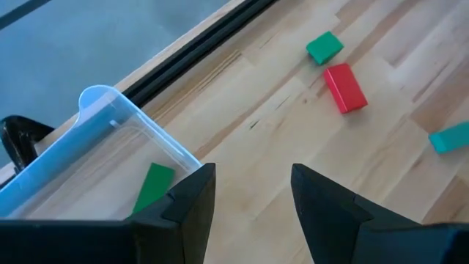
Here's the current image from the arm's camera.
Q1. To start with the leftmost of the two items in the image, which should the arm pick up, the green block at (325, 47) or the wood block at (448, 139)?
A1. the green block

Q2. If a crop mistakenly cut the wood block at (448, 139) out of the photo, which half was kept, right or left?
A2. left

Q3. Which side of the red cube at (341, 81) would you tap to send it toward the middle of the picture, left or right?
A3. right

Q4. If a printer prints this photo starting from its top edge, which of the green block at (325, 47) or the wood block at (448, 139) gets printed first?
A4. the green block

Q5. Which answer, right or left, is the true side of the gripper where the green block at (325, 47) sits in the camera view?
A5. right

